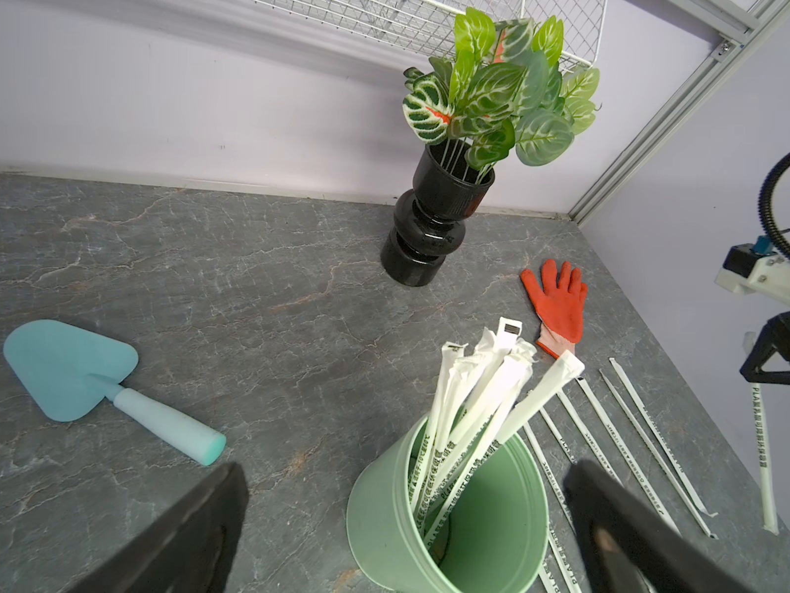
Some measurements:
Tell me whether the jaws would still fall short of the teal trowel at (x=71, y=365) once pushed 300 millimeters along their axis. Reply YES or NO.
NO

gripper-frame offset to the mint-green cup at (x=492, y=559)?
67 millimeters right, 183 millimeters down and 72 millimeters forward in the hand's frame.

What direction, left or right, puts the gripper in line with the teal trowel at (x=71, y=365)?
I'd say left.

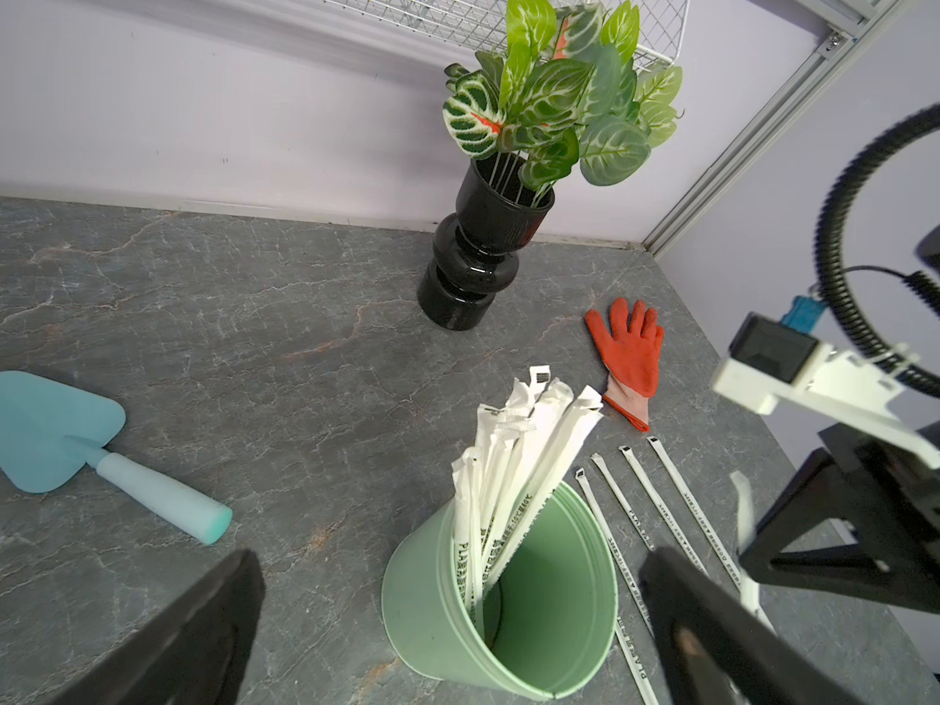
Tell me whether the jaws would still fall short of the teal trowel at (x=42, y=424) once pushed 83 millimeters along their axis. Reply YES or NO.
YES

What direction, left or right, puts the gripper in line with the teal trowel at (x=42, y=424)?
I'd say left.

